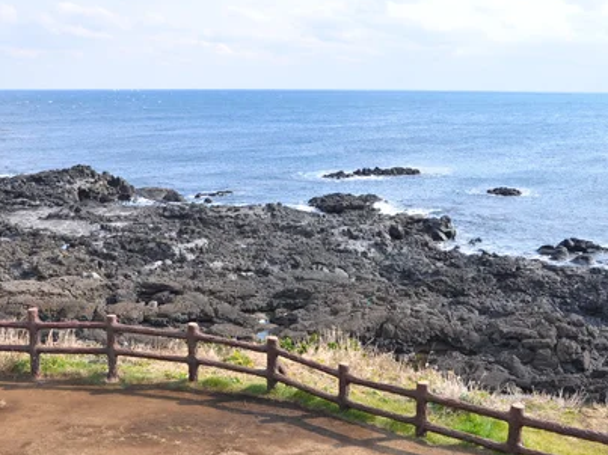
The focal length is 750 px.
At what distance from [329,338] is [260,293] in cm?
762

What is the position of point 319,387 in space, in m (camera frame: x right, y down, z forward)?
(0.29, 3.04, 14.19)

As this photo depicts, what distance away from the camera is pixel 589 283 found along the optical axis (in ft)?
104

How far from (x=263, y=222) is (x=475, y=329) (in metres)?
21.0

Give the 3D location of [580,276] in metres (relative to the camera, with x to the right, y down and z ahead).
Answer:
(12.45, 2.21, 33.42)

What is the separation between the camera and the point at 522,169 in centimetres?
7484

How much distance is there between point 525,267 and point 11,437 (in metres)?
26.9

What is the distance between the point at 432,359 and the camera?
22.6 m

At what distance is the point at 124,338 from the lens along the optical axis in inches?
921

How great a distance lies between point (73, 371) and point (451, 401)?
7154 millimetres

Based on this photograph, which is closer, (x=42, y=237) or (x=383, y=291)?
(x=383, y=291)

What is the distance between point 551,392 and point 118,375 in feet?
38.2

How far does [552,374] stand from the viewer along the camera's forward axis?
21.1 meters

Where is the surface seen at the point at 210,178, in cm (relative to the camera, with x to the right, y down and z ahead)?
(-861, -452, 6943)

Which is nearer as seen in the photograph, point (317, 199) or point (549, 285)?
point (549, 285)

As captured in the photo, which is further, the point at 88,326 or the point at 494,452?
the point at 88,326

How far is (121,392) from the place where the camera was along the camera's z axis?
530 inches

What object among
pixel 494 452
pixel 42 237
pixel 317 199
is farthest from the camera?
pixel 317 199

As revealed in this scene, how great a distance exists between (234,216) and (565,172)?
40.5 meters

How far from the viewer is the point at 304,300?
28797 mm

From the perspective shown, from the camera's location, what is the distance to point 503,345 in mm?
23069

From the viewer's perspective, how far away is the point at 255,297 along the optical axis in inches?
1159

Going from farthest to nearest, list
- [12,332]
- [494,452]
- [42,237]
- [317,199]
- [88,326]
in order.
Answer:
[317,199] > [42,237] > [12,332] > [88,326] > [494,452]
